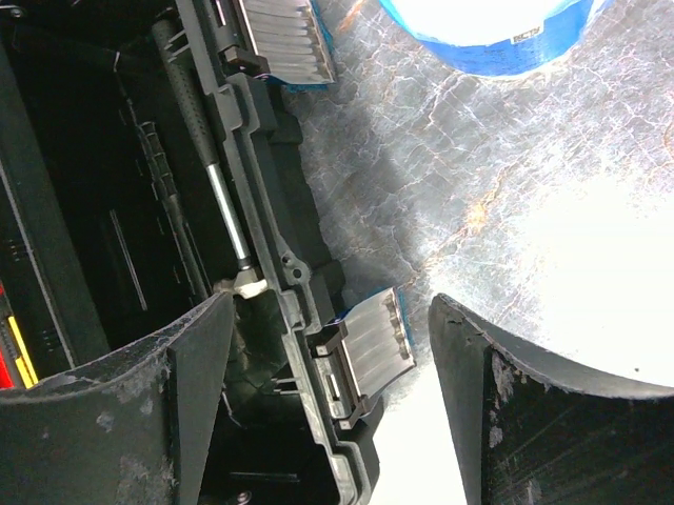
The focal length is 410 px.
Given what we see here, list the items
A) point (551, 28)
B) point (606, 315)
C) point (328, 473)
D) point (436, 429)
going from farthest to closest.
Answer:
1. point (436, 429)
2. point (328, 473)
3. point (606, 315)
4. point (551, 28)

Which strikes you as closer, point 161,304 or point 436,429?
point 436,429

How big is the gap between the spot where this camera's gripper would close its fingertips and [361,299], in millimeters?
191

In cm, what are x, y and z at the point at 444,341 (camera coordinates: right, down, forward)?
(3.4, 2.7, 12.8)

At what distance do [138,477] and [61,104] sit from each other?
0.360 metres

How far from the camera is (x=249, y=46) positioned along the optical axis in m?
0.234

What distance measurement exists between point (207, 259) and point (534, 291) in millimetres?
274

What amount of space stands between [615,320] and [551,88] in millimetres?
153

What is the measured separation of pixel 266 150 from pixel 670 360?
11.04 inches

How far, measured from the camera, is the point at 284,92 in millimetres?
331

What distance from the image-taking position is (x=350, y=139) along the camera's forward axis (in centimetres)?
31.6

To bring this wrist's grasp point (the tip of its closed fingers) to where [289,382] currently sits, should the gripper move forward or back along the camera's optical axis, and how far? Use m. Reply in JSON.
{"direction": "forward", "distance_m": 0.109}

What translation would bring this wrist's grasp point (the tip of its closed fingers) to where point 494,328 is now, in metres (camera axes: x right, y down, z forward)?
(0.044, 0.002, -0.042)

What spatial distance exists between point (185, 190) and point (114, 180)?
61 millimetres

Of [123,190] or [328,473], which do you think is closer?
[328,473]

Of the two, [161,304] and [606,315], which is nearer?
[606,315]

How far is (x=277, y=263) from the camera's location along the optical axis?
0.235 metres

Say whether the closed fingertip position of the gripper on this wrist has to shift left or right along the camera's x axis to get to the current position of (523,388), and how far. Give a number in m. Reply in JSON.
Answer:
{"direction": "right", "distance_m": 0.037}

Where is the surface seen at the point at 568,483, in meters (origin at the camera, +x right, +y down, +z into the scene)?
(0.038, 0.038, 0.067)

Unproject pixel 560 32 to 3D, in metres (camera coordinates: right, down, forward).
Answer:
(0.103, -0.101, 0.186)

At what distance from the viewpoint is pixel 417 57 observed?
0.283 metres

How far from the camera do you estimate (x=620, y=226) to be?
253 mm

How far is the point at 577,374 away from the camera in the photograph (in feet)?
0.252

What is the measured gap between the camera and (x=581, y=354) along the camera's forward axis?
27.7 cm

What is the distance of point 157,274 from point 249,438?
0.175m

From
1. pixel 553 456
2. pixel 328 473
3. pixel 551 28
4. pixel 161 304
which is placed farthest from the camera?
pixel 161 304

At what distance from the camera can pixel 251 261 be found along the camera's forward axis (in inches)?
13.98
